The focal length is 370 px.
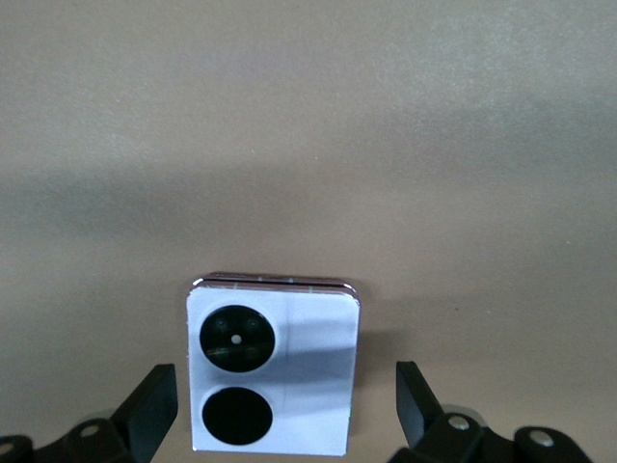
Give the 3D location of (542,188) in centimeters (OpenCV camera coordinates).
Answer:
(9.8, -1.9, 15.7)

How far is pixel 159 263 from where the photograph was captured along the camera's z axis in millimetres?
166

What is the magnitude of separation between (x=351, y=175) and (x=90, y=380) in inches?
6.31

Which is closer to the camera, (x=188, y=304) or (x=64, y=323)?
(x=188, y=304)

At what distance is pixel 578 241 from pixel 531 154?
1.80 inches

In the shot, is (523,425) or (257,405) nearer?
(257,405)

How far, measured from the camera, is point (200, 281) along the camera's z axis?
6.40 inches

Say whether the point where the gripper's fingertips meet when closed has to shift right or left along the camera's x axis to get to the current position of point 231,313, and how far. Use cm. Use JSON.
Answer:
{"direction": "left", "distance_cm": 2.1}

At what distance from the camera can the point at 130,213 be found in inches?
6.33

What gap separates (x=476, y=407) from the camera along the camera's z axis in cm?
18.4

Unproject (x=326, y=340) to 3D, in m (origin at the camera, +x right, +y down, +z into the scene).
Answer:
(0.007, 0.045, 0.157)

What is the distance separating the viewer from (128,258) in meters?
0.166

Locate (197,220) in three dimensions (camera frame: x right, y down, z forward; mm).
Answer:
(-49, -5, 161)

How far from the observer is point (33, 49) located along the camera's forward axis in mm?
145

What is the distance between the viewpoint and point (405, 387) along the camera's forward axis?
13.4 cm

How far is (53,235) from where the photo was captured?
6.44 inches

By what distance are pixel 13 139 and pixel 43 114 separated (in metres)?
0.018

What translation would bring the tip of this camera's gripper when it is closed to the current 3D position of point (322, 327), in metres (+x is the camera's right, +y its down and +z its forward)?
(0.016, -0.020, -0.008)

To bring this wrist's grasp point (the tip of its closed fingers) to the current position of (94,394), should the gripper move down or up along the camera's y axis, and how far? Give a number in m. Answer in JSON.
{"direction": "down", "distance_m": 0.020}

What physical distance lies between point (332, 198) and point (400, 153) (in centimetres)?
3.4

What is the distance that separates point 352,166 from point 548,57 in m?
0.087

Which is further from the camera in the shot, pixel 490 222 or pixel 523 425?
pixel 523 425

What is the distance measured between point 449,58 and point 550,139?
5.4 centimetres

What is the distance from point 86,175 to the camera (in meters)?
0.157

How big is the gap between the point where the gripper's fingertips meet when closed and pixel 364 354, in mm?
39
